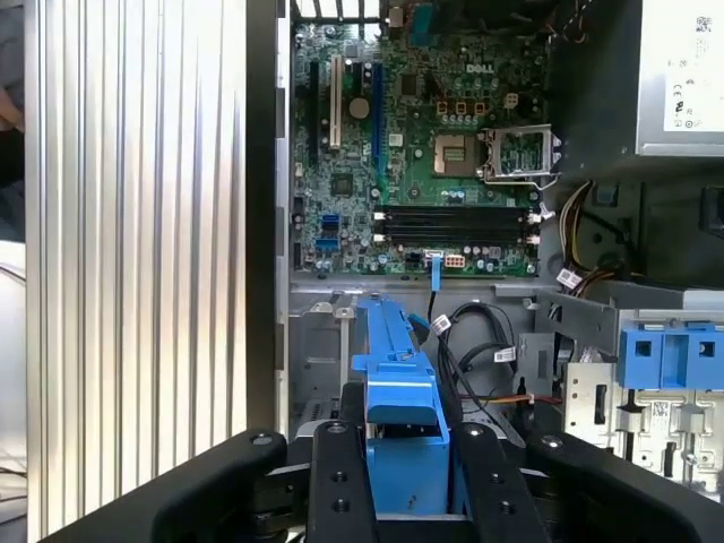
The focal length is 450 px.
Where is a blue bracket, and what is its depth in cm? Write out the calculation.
Pixel: (664, 359)
Endpoints: (670, 328), (670, 388)
Span in pixels = 388 - 328 = 60 px
Physical span: about 4.1 cm
Depth = focal length * physical span / span in pixels = 450 * 4.1 / 60 = 30.7 cm
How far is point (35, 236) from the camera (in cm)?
46.3
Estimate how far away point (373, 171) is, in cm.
44.2
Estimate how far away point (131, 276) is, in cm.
46.5
